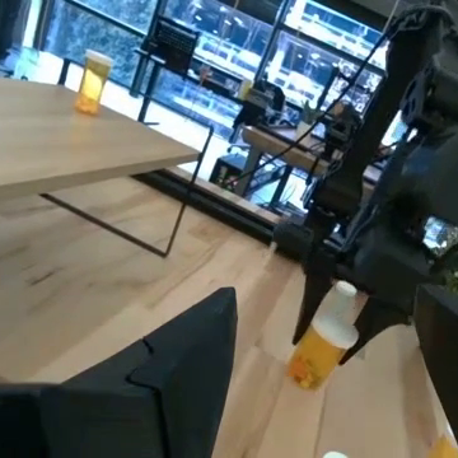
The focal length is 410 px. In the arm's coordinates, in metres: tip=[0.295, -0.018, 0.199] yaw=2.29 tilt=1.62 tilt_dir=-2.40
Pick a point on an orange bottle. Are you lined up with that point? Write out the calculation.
Orange bottle: at (321, 342)
Where the gripper would land if lowered vertically: below the image
Error right in the image ≈ 0.083 m
Error up in the image ≈ 0.227 m
Image right, in the arm's axes = (cos(yaw), sin(yaw)) = (cos(2.29), sin(2.29)) = (-0.659, 0.752)
Image up, in the arm's axes = (-sin(yaw), cos(yaw)) = (-0.752, -0.659)
Move = error right * image right + error up * image up = 0.083 * (-0.659, 0.752) + 0.227 * (-0.752, -0.659) = (-0.225, -0.087) m
New position = tip + move = (0.295, -0.018) + (-0.225, -0.087) = (0.070, -0.105) m
Distance to move = sqrt((-0.225)^2 + (-0.087)^2) = 0.241 m
Lined up (within 0.02 m)? 0.241 >= 0.02, so no
